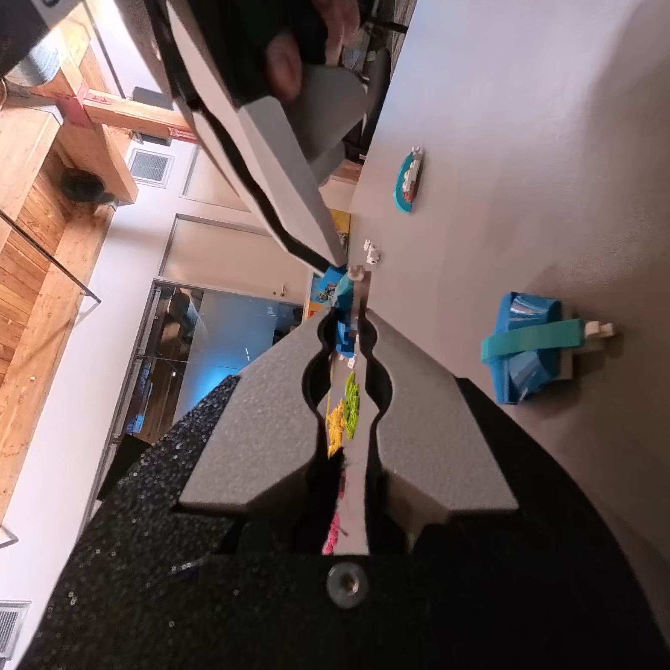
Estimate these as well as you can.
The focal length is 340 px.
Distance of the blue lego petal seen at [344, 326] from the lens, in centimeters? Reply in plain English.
Looks like 14.5 centimetres.

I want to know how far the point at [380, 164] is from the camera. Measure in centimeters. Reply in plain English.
Around 48.1 centimetres.

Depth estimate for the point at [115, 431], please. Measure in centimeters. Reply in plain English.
That's 367.4 centimetres.

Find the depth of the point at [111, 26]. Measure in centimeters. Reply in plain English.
It's about 384.7 centimetres away.

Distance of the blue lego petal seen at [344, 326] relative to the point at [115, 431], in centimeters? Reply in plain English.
Straight line: 435.0 centimetres.

